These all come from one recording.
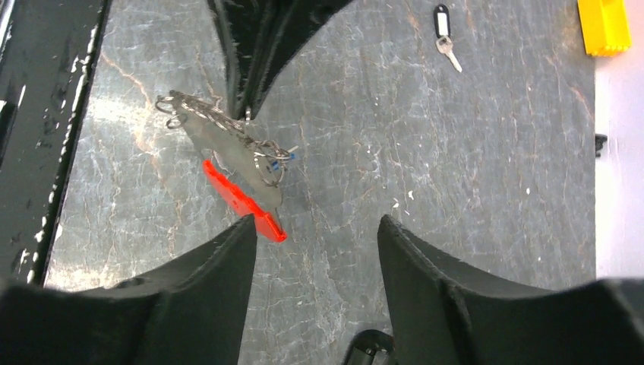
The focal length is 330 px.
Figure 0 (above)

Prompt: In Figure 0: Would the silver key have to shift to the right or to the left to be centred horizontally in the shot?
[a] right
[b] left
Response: b

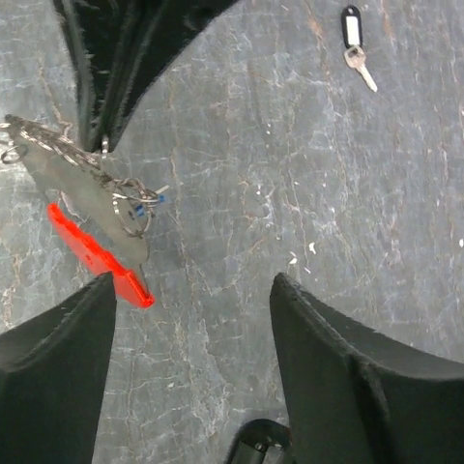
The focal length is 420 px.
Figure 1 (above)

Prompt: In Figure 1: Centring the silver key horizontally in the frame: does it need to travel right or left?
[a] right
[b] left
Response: b

